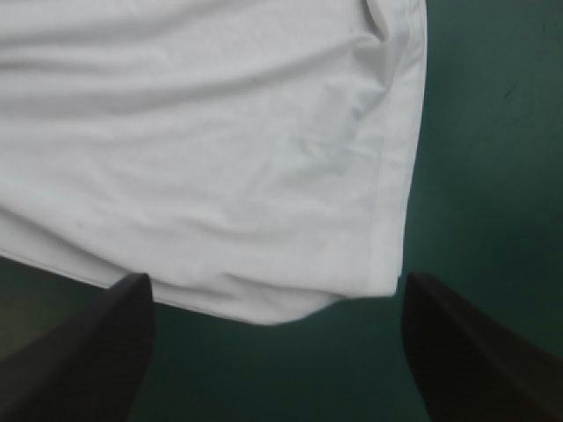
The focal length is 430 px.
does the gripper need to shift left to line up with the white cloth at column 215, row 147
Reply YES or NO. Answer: YES
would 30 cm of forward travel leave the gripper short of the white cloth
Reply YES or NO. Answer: NO
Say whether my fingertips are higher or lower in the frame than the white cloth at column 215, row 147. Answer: lower
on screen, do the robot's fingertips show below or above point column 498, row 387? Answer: above
